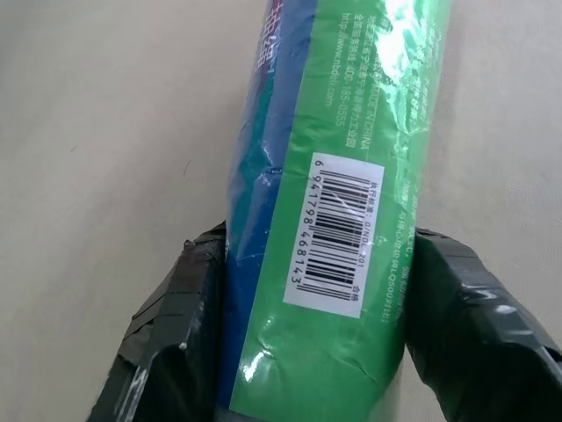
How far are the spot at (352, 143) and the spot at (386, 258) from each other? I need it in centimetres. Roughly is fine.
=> approximately 2 centimetres
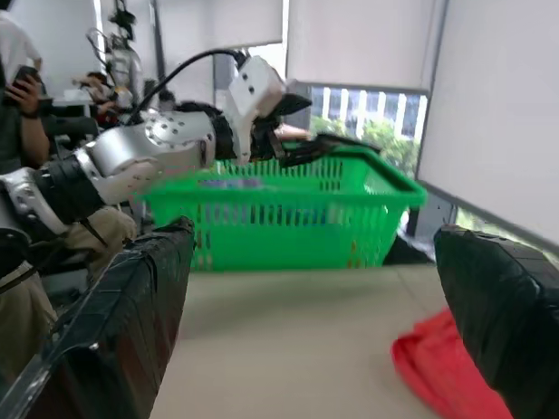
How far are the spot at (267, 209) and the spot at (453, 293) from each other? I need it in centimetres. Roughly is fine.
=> approximately 39 centimetres
